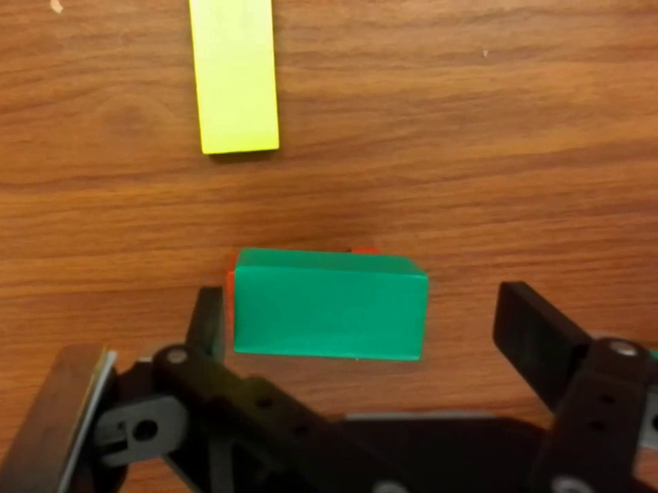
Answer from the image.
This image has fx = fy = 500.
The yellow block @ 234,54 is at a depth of 0.18 meters.
